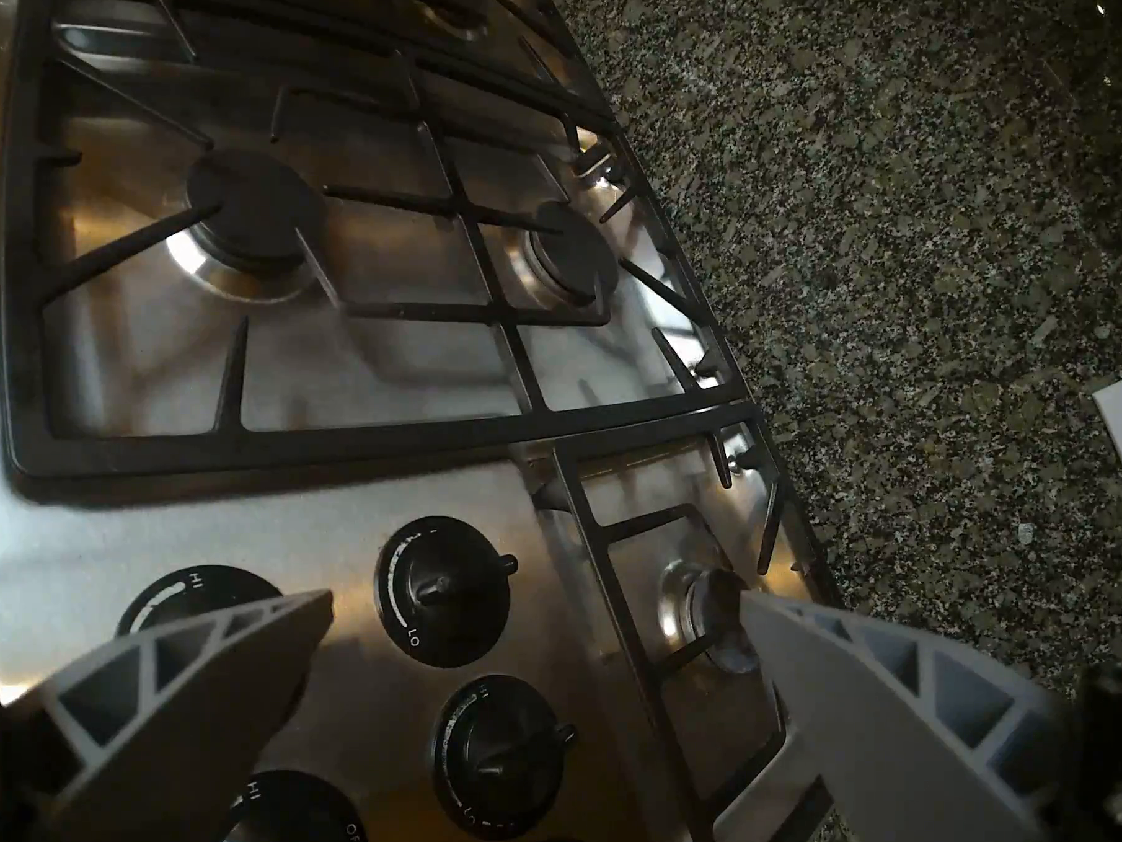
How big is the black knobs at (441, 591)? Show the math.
Actual span ≈ 6.7 cm
Opposite edges: (429, 665), (455, 518)
Span in the image = √((455 - 429)² + (665 - 518)²) = 149 px
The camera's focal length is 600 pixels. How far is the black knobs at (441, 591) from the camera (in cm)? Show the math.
Distance = focal length × actual span / span in the image = 600 × 6.7 / 149 = 27.0 cm
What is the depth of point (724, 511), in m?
0.42
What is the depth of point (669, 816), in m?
0.30
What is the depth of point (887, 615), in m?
0.48
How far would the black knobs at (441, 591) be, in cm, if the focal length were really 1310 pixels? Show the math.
Distance = focal length × actual span / span in the image = 1310 × 6.7 / 149 = 58.9 cm
